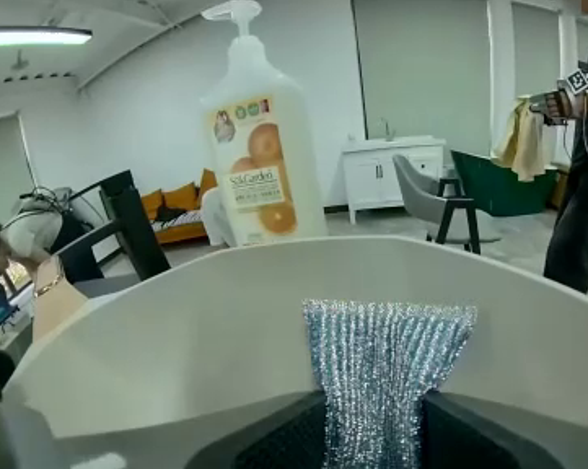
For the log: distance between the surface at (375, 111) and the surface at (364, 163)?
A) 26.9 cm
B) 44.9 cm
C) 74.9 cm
C) 74.9 cm
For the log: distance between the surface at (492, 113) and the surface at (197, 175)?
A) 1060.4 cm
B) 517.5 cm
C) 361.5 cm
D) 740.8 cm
C) 361.5 cm
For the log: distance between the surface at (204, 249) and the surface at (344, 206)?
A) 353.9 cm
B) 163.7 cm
B) 163.7 cm
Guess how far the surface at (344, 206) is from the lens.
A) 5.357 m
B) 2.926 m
B) 2.926 m
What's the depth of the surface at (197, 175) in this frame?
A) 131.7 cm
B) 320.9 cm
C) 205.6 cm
B) 320.9 cm
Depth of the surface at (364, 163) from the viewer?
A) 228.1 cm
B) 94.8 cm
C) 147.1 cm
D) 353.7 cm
A) 228.1 cm
